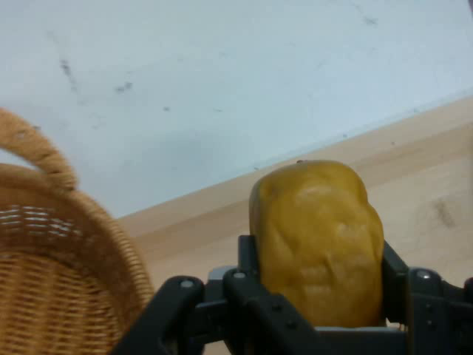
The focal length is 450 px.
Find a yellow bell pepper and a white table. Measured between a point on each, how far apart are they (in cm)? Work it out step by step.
Yellow bell pepper: at (318, 237), depth ≈ 14.9 cm
White table: at (222, 89), depth ≈ 39.1 cm
Gap in the image plane ≈ 10.5 cm
Depth gap = 39.1 - 14.9 = 24.2 cm
Straight-line distance = sqrt(gap in the image plane^2 + depth gap^2) = sqrt(10.5^2 + 24.2^2) = 26.4 cm
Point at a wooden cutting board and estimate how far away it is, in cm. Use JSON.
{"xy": [414, 178], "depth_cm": 35.0}
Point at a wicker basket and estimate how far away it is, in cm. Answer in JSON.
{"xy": [52, 274], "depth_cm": 33.3}
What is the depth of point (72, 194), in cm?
27.8
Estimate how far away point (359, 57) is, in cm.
39.2
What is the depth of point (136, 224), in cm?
35.0
